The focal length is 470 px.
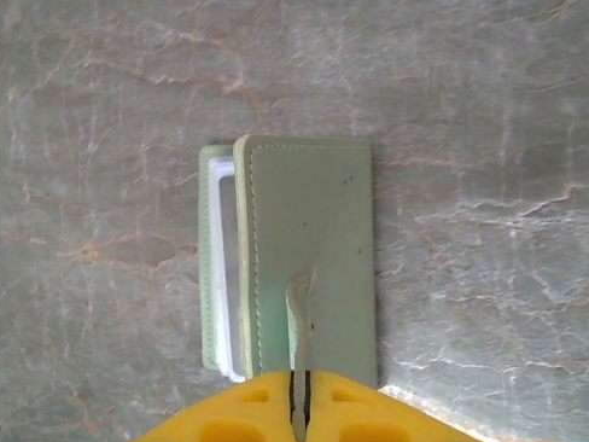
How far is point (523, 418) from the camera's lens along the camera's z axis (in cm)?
17.3

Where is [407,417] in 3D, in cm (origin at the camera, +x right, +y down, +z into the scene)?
(1.7, 3.0, 7.1)

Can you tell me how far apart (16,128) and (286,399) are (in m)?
0.268

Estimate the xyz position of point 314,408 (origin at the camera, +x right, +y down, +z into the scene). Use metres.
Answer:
(0.003, 0.030, 0.074)

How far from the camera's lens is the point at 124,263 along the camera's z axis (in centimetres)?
24.9

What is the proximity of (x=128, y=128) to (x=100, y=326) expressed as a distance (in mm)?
109

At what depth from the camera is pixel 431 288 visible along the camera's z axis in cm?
18.3

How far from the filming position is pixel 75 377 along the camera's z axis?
27.2 centimetres

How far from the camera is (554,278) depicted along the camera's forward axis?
165 millimetres

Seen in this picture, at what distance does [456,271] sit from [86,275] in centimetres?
19.6

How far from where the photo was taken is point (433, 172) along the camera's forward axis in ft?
0.589

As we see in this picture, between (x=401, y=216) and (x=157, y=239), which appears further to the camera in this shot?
(x=157, y=239)

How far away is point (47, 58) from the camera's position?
0.261 meters

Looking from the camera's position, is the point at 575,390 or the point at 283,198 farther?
the point at 575,390

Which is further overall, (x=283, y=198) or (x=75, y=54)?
(x=75, y=54)

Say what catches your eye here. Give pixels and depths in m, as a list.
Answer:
- pale sage-green folding card holder (313, 234): 0.147 m

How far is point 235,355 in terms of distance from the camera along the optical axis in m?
0.218
